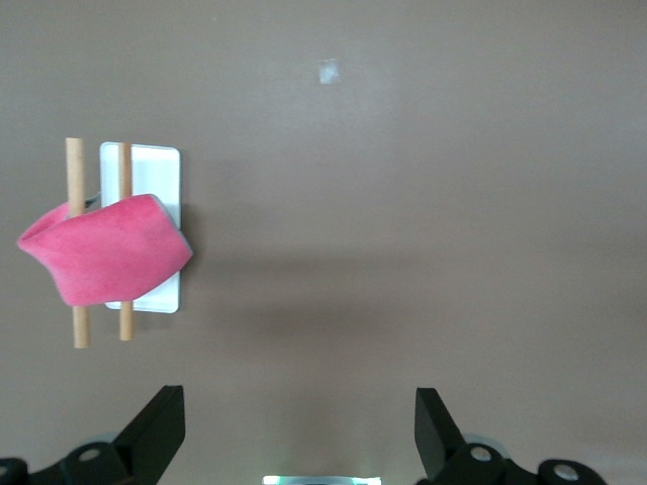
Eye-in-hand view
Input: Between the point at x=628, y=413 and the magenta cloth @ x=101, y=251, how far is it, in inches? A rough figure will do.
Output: That's roughly 32 inches.
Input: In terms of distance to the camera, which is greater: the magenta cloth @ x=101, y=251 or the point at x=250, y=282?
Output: I think the point at x=250, y=282.
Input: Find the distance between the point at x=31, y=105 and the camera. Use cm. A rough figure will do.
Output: About 52 centimeters from the camera.
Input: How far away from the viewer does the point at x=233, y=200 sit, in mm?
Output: Looks like 554 millimeters.
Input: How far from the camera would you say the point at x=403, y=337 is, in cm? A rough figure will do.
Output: It's about 60 centimeters away.
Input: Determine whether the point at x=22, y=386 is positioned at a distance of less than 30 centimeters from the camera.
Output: no
